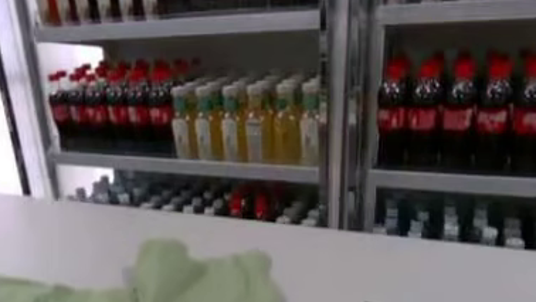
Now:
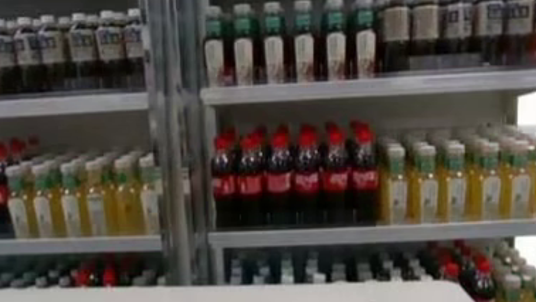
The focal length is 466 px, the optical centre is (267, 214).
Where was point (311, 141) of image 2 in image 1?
[503, 71]
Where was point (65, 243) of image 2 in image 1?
[221, 166]
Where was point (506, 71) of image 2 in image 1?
out of view
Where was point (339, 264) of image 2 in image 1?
[513, 219]
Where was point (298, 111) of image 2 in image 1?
[492, 34]
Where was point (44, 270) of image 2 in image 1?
[200, 190]
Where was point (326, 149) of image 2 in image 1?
[521, 82]
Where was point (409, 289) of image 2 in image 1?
out of view
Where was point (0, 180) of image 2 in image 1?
[166, 100]
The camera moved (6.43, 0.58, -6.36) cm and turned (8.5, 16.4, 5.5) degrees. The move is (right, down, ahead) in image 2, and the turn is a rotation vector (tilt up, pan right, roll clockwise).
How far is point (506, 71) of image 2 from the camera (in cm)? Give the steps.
Match in image 1: out of view, so can't triangulate
Depth by eye ≈ 106.9 cm
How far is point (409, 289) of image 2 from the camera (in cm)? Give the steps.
Match in image 1: out of view, so can't triangulate
Depth by eye ≈ 61.6 cm
